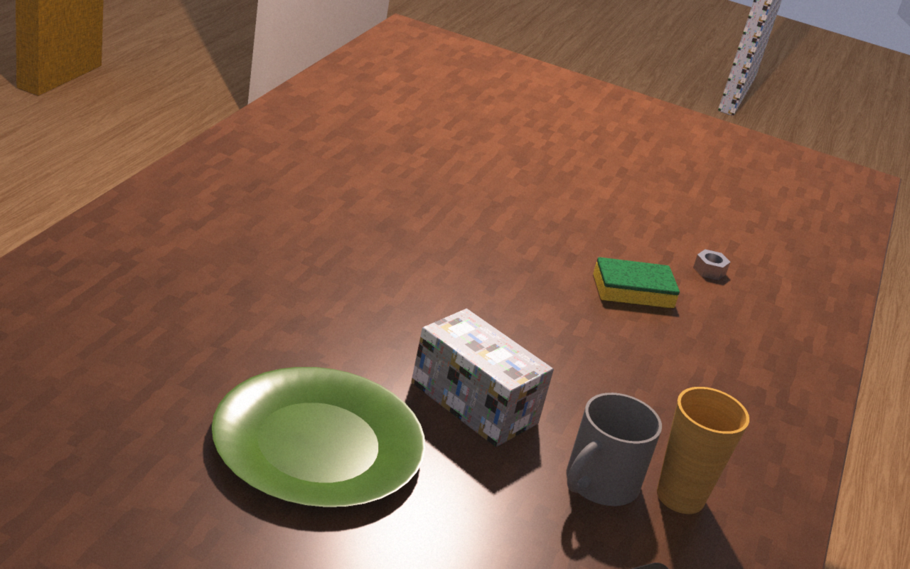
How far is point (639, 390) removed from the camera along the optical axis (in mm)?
1346

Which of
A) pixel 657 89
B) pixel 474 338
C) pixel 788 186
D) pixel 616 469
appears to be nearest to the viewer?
pixel 616 469

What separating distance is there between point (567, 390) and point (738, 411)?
0.217 m

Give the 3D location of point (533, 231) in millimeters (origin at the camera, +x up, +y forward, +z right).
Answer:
(70, 1607, 104)

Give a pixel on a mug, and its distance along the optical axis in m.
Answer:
[608,456], 1.145 m

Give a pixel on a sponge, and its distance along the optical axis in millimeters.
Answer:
(635,282), 1491 millimeters

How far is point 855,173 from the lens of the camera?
1.965 m

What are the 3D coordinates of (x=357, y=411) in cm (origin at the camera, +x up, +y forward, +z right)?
(-12.7, 121.7, -9.8)

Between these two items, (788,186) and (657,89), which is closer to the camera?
(788,186)

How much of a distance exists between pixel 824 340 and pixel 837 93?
3.546m

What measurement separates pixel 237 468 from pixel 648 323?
1.899 ft

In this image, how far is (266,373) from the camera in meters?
1.225

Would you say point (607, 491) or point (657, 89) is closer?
point (607, 491)

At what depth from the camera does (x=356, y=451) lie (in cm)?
116.8

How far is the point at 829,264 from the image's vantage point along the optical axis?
1.681m

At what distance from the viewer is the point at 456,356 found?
1219 millimetres

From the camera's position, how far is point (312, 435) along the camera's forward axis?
1176 mm

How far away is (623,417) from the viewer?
1.207m

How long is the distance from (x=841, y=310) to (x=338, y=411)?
72.7 centimetres
